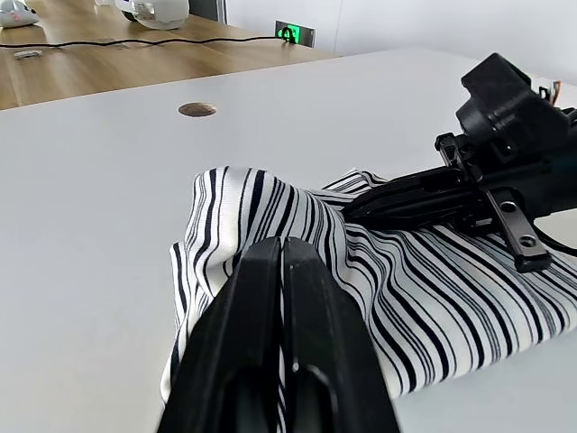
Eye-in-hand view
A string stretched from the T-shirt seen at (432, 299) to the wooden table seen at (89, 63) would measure 63.3 cm.
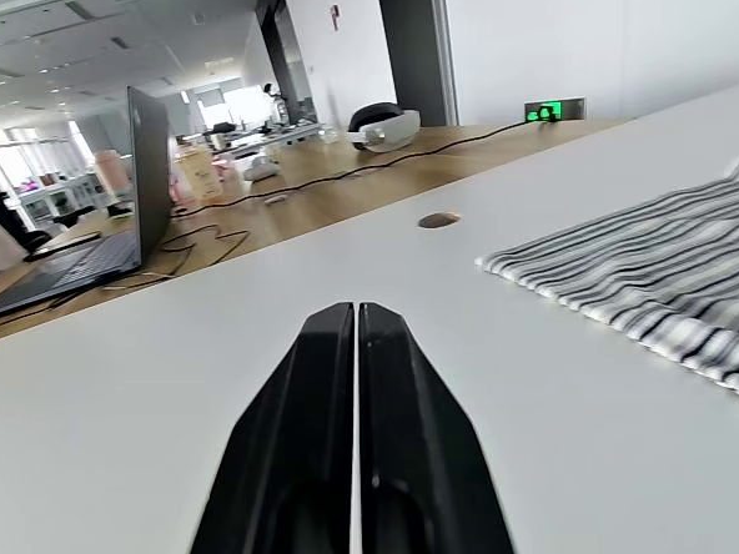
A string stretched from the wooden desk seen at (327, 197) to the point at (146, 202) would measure 27.7 cm.
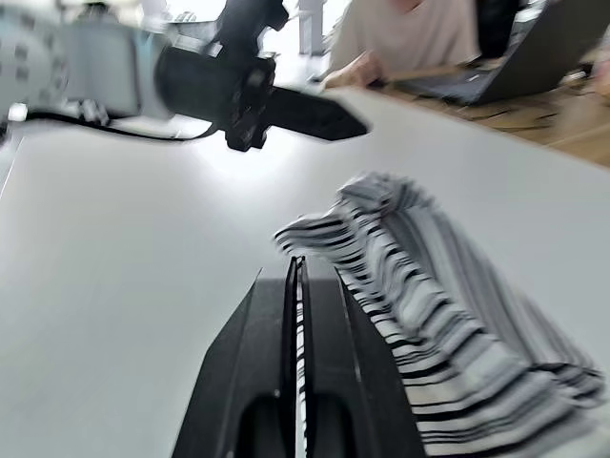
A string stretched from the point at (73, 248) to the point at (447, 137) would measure 52.8 cm.
